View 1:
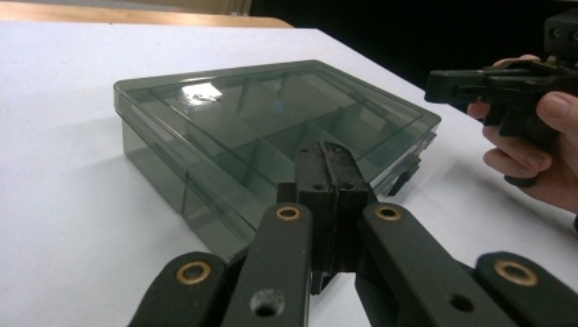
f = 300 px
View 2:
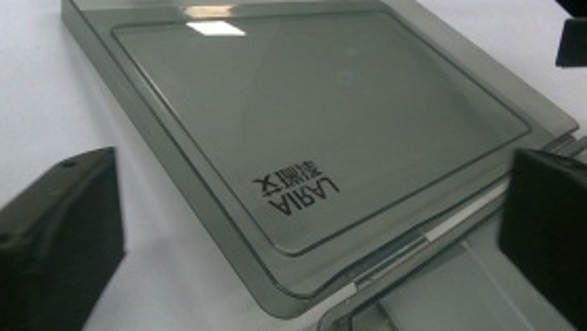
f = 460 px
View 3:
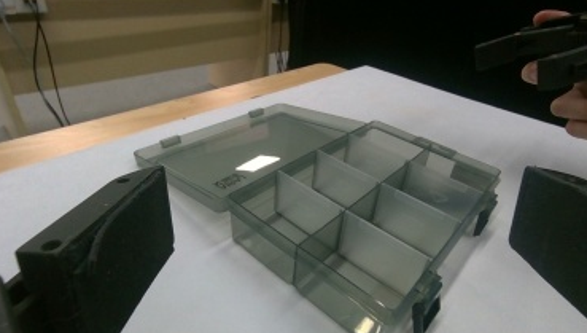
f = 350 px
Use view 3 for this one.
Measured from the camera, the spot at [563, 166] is 0.391 m away.
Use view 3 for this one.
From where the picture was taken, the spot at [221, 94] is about 0.549 m away.
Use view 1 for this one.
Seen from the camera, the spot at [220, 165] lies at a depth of 0.143 m.
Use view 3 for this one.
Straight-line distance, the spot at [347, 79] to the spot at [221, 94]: 0.215 m.
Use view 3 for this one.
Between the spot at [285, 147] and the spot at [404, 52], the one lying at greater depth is the spot at [404, 52].
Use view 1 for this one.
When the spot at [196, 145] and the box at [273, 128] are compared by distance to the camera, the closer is the spot at [196, 145].
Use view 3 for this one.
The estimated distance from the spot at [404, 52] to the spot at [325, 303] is 1.094 m.
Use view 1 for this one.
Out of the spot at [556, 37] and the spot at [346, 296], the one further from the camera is the spot at [556, 37].
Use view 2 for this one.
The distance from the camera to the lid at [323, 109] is 0.198 m.
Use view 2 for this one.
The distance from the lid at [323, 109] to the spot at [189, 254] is 0.094 m.
